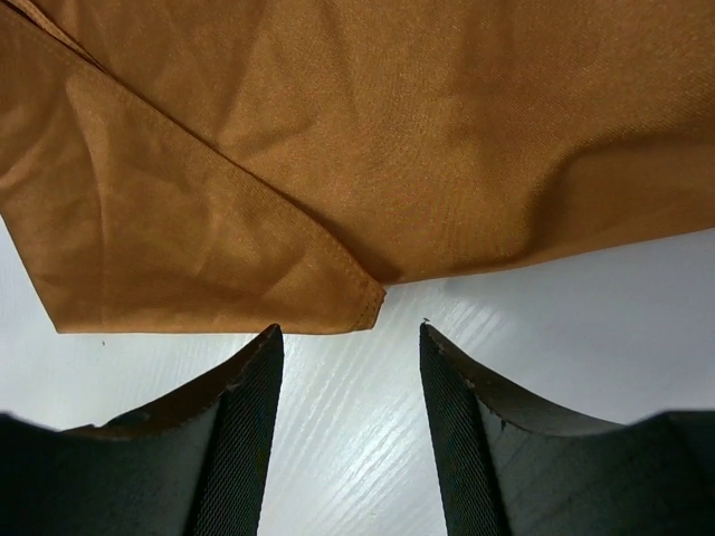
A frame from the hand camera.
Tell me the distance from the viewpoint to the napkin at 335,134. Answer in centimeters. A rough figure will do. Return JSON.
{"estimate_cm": 16}
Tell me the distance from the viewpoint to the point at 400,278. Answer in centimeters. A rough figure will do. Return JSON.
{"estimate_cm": 17}
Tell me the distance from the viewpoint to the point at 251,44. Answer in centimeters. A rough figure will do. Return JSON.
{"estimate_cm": 16}
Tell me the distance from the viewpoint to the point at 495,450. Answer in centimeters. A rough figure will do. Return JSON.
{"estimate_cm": 7}
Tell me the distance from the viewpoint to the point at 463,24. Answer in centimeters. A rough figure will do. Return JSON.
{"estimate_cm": 13}
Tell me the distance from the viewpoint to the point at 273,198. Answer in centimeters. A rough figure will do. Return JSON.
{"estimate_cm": 18}
